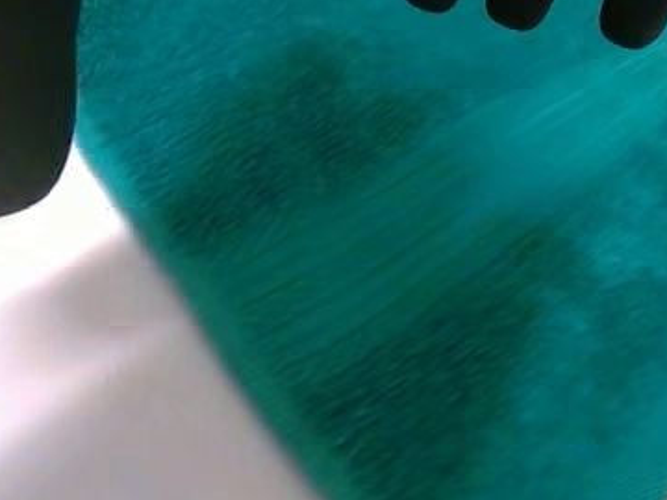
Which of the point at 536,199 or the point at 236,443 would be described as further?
the point at 536,199

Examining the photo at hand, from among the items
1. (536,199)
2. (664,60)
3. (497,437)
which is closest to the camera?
(497,437)

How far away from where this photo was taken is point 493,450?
164mm

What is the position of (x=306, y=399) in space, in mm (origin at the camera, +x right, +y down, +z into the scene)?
(-6, 31, 156)

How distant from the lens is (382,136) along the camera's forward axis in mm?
210

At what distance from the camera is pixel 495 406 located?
17.0cm

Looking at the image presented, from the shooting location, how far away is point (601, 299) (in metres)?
0.199

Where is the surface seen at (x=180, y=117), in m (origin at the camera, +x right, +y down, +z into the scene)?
(-0.040, -0.035, 0.188)

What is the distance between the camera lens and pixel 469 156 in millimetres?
217

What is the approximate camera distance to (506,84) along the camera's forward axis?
24.6cm

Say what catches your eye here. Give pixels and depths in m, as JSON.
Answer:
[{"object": "towel", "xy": [495, 291], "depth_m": 0.189}]

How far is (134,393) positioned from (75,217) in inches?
1.70

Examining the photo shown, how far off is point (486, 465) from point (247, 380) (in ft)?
0.179

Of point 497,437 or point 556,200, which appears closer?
point 497,437

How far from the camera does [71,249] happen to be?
0.158 metres

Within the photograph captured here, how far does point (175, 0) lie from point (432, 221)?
10.2 centimetres

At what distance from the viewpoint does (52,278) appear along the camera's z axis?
153 mm

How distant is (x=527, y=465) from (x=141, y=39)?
14.8 centimetres
